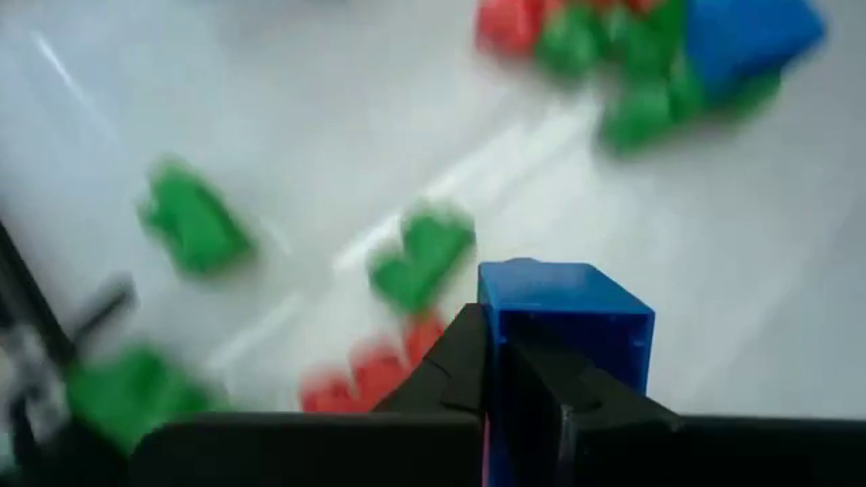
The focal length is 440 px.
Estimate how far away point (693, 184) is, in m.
0.299
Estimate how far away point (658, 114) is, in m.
0.278
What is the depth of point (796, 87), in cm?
32.1
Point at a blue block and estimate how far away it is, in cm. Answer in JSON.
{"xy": [750, 35], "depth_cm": 25.0}
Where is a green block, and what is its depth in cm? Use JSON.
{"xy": [407, 275], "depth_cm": 24.6}
